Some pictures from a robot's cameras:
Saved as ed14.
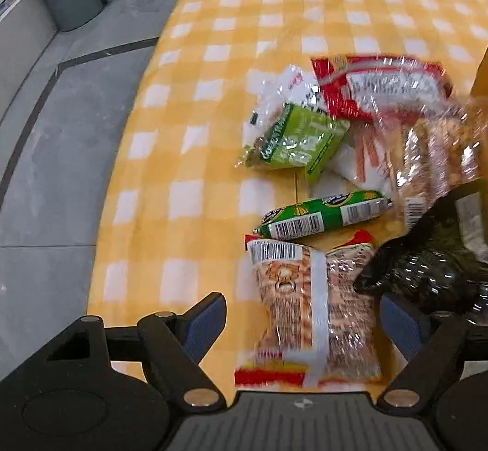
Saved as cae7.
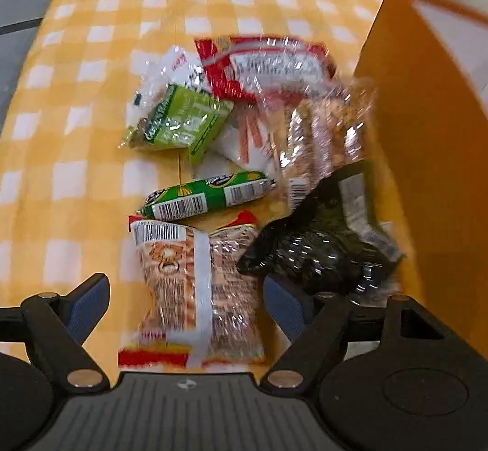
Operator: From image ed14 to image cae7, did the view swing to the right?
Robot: yes
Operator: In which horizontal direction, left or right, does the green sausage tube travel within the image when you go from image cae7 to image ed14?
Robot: right
